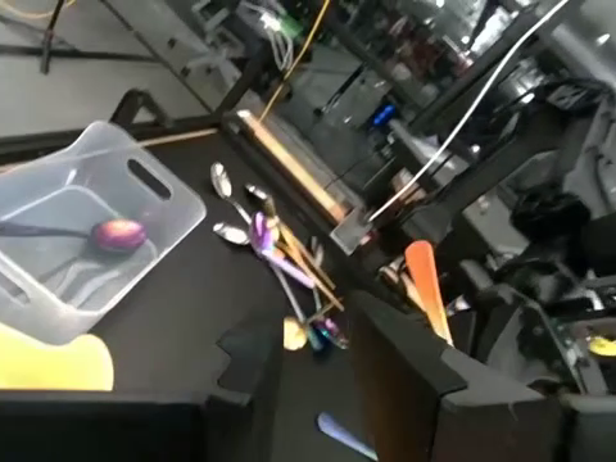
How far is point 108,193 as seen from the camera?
43.0 centimetres

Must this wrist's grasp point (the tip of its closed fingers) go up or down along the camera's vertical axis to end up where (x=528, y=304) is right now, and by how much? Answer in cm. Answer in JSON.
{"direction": "down", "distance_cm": 2.6}

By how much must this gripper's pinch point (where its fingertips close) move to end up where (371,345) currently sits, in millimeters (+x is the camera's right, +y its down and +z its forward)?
(11, 3, -24)

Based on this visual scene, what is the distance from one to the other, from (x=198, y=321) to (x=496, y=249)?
2.670 feet

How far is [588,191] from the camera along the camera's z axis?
1.324ft

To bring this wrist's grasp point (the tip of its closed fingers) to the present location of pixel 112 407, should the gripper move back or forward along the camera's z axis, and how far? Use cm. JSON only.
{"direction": "back", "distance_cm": 7.6}

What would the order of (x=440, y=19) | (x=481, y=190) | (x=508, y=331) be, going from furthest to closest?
1. (x=440, y=19)
2. (x=481, y=190)
3. (x=508, y=331)

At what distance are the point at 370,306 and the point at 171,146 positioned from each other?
0.558m

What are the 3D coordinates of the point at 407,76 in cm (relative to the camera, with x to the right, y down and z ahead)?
(76.0, -119.5, 327.9)

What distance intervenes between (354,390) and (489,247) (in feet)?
2.063

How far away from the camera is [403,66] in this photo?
328.6cm

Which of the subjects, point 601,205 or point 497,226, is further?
point 497,226

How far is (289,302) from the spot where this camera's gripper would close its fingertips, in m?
0.446

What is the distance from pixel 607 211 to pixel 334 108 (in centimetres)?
372.5

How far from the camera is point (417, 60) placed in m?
3.245

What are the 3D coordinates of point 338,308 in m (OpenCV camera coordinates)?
(0.043, 0.114, 0.612)

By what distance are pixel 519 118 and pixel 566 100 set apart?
0.243 feet

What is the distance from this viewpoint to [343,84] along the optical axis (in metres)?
3.847

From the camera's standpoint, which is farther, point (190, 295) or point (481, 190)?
point (481, 190)

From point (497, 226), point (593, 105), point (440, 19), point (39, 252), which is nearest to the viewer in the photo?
point (39, 252)

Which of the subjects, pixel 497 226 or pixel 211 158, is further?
pixel 497 226

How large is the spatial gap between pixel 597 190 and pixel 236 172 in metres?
0.473

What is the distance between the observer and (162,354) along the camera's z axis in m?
0.365

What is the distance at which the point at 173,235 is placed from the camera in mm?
418

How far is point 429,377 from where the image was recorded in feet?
0.209

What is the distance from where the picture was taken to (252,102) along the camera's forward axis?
3168mm

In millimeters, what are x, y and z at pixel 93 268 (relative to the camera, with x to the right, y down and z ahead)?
(-200, 35, 370)
